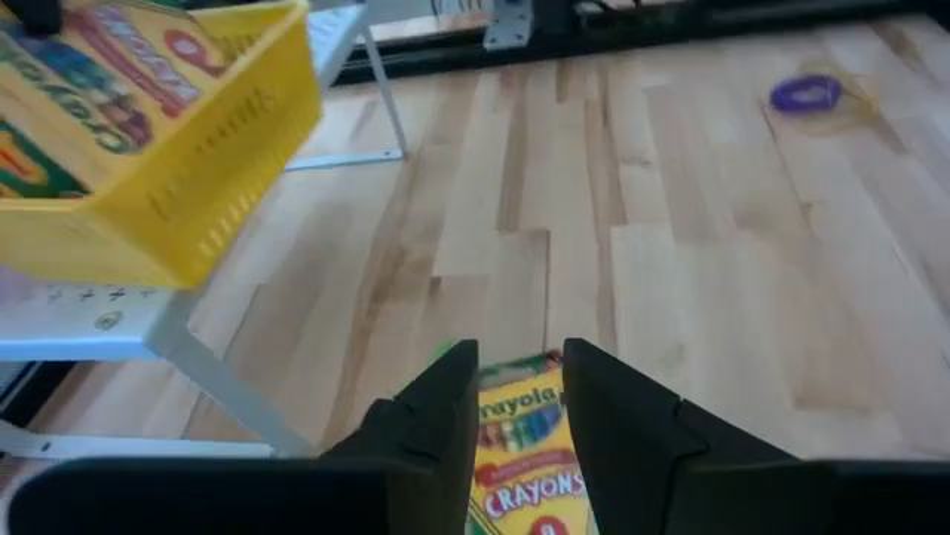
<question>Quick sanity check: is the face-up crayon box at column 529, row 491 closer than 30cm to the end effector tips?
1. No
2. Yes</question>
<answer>2.</answer>
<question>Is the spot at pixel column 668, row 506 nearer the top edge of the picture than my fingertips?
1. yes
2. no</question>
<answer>2.</answer>
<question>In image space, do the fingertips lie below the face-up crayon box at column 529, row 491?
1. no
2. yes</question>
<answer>1.</answer>
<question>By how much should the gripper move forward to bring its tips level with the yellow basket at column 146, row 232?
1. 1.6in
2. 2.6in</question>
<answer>2.</answer>
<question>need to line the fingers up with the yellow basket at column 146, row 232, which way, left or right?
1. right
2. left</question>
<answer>2.</answer>
